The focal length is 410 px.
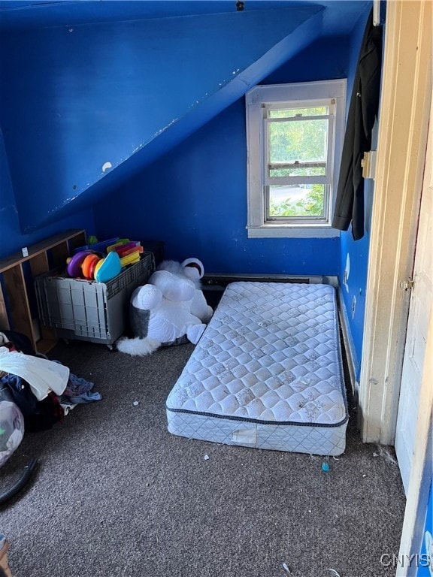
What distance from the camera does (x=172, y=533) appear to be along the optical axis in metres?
1.44

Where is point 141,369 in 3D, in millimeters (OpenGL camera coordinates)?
(-451, -488, -2449)

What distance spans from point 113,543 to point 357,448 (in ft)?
3.47

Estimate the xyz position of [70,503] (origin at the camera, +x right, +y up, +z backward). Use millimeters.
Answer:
(-567, -835, -1573)

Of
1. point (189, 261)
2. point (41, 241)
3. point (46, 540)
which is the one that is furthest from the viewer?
point (189, 261)

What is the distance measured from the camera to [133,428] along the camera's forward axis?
6.41ft

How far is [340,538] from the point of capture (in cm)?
139

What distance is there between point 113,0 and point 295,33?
89 cm

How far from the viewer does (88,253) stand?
2635mm

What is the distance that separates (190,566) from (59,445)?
0.87 meters

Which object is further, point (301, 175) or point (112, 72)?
point (301, 175)

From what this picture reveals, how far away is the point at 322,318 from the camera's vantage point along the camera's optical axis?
8.68 feet

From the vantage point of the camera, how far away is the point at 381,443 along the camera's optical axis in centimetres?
177

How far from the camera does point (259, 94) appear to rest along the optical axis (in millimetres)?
2977

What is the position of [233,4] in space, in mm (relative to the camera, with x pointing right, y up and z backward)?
(77, 1294, -1845)

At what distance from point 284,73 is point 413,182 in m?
1.93

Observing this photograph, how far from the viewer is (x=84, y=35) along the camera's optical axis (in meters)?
2.07

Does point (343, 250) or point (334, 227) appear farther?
point (343, 250)

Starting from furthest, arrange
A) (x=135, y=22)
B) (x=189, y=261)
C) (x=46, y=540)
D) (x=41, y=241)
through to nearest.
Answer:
1. (x=189, y=261)
2. (x=41, y=241)
3. (x=135, y=22)
4. (x=46, y=540)

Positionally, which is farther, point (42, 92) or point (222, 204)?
point (222, 204)

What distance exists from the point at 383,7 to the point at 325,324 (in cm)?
164

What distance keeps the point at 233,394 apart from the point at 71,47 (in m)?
1.93

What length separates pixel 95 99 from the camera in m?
2.15
